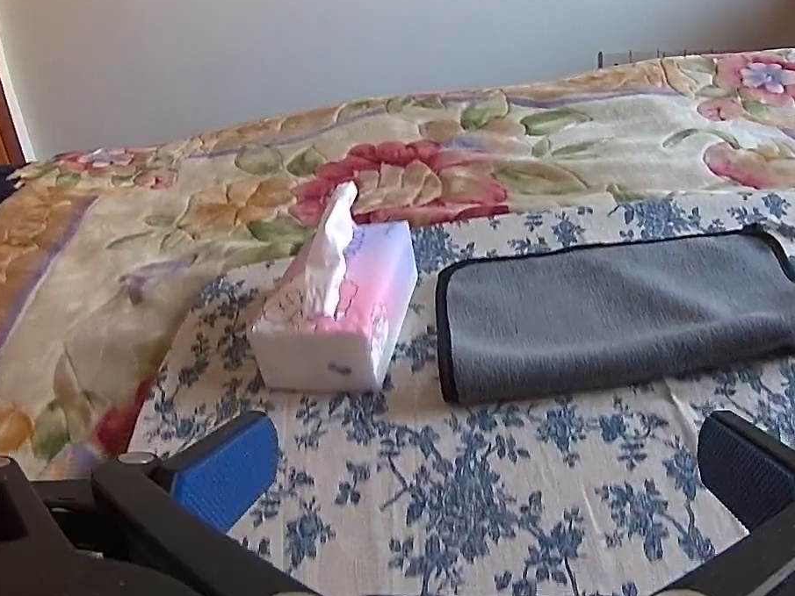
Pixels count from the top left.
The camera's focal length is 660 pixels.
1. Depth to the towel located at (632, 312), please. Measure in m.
about 0.478 m
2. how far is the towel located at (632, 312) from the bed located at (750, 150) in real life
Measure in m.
about 0.423 m
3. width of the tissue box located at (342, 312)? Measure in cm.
about 9.8 cm
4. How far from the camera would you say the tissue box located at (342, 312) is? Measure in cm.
about 43.1 cm
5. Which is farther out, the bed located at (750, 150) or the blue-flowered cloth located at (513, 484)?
the bed
